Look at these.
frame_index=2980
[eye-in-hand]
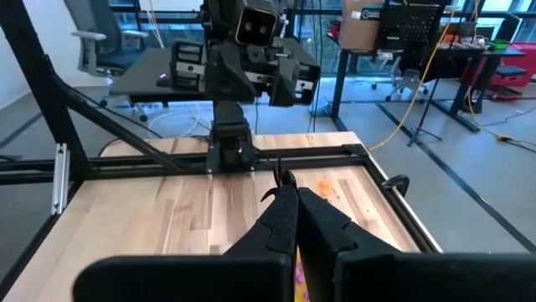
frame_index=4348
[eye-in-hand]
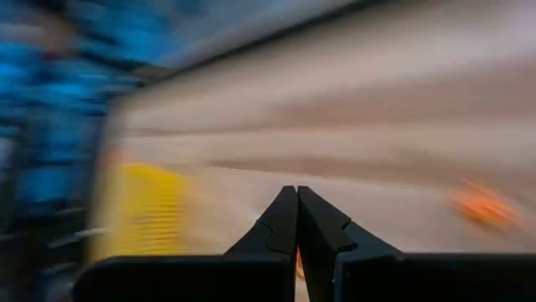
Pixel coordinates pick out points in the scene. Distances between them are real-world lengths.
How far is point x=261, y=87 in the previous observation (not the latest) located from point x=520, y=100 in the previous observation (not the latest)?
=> 4.48 m
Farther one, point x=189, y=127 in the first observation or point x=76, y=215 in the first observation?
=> point x=189, y=127 in the first observation
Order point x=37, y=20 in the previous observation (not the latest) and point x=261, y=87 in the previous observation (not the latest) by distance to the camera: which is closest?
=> point x=261, y=87 in the previous observation (not the latest)
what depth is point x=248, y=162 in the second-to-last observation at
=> 0.70 m
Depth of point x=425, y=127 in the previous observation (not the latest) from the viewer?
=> 2.76 m
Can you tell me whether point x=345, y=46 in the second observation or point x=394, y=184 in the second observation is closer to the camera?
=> point x=394, y=184 in the second observation
